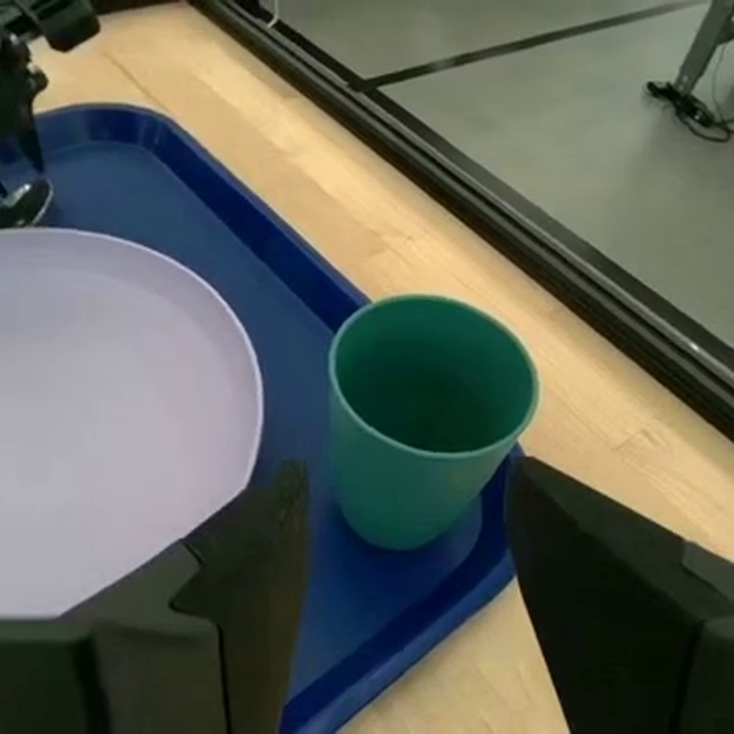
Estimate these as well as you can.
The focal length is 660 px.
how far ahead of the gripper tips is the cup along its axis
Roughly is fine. 17 cm
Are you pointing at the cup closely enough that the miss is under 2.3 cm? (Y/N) N
